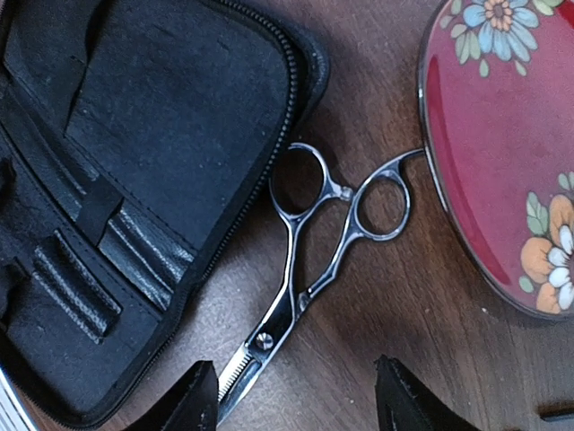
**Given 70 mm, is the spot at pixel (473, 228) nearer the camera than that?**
No

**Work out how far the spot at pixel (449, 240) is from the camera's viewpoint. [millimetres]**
111

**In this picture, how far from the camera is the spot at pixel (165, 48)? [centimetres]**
9.3

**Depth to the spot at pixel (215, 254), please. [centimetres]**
10.5

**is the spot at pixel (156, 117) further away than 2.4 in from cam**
Yes

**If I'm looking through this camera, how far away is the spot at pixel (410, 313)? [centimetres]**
11.3

